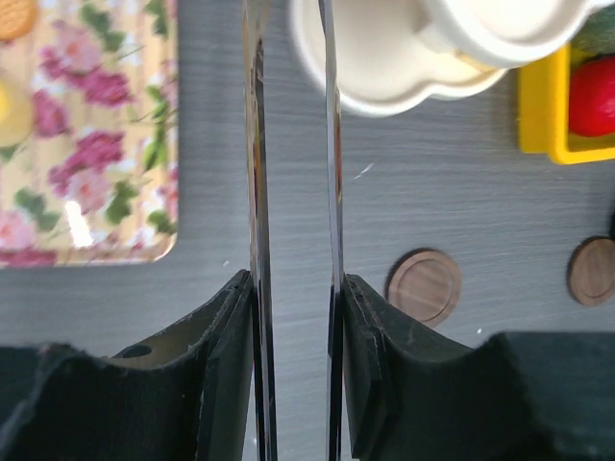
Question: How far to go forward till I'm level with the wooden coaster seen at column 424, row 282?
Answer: around 13.4 centimetres

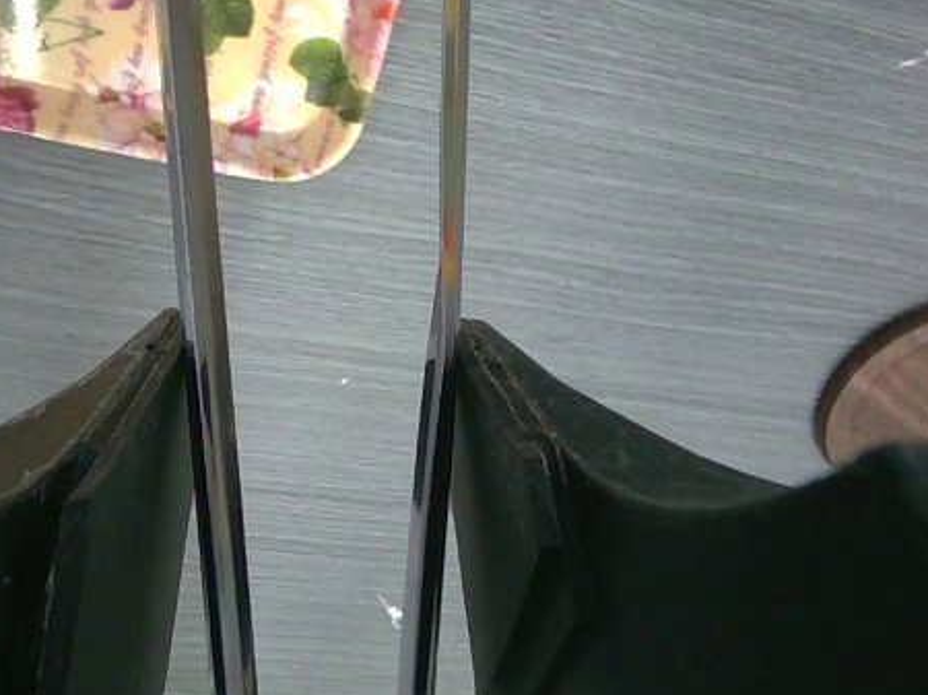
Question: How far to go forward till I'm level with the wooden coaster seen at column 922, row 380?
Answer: around 6.8 centimetres

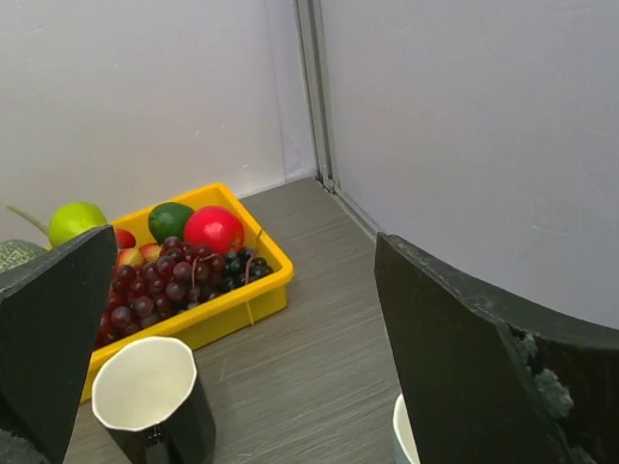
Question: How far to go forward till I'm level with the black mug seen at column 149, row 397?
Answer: around 2.6 centimetres

